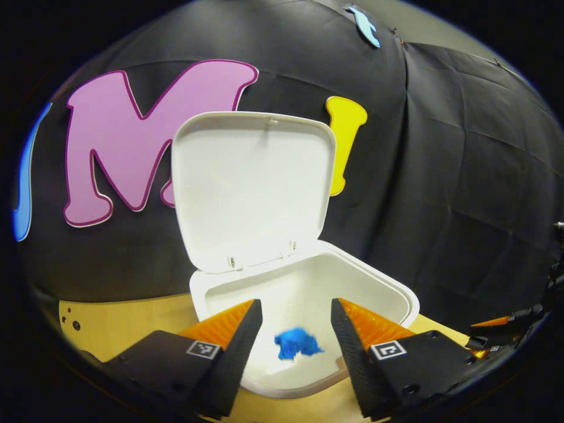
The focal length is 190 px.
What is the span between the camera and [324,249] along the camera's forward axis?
27.1 cm

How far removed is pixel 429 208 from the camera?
512 millimetres

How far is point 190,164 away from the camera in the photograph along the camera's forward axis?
0.164 m

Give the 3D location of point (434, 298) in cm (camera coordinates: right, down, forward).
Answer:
(62.2, 40.6, 51.4)

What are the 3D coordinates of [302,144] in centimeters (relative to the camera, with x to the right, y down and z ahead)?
(2.4, -9.4, 21.9)

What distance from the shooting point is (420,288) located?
0.564m

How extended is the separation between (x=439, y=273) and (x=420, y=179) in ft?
1.382

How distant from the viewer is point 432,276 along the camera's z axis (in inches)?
20.68

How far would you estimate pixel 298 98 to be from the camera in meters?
0.342

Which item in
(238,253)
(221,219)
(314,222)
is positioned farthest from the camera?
(314,222)

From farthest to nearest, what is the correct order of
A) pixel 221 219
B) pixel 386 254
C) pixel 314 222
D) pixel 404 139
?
pixel 386 254
pixel 404 139
pixel 314 222
pixel 221 219

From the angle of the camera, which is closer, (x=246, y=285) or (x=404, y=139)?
(x=246, y=285)

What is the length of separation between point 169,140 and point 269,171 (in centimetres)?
19.2

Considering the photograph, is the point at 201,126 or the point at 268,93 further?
the point at 268,93

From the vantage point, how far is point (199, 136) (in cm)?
15.7

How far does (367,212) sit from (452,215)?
0.320m

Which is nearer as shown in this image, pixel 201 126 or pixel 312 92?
pixel 201 126

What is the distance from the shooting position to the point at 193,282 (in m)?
0.191

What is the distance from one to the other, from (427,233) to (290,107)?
0.626 m

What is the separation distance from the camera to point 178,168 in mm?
158

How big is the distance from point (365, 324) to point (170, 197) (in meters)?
0.333

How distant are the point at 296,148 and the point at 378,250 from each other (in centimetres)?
66.1

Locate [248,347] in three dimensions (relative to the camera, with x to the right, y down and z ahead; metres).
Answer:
(-0.023, 0.096, 0.089)
